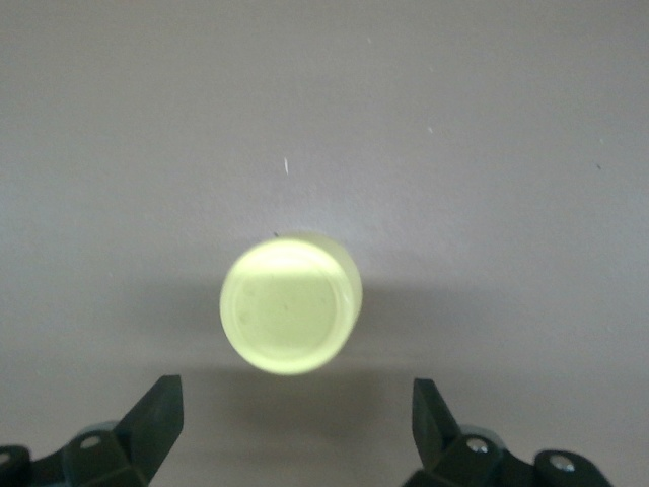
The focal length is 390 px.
From the end effector fingertips to the pale green plastic cup @ (291, 293) it is 4.0 centimetres.
